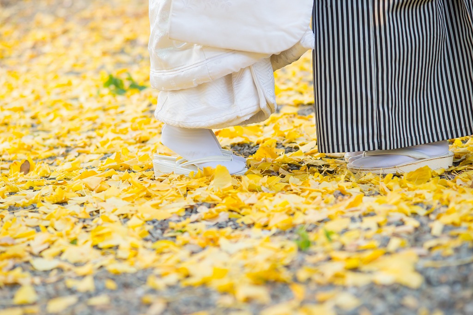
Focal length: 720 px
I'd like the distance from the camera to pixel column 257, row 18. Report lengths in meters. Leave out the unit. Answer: 1.56
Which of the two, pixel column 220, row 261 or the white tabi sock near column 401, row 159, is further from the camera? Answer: white tabi sock near column 401, row 159
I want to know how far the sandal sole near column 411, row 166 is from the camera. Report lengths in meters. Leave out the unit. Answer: 1.72
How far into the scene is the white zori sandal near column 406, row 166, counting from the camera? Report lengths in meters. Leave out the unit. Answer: 1.72
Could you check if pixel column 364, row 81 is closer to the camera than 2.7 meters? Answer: yep
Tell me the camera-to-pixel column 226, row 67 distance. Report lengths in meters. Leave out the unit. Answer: 1.60
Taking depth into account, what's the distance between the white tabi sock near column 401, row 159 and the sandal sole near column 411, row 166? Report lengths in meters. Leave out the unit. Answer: 0.03
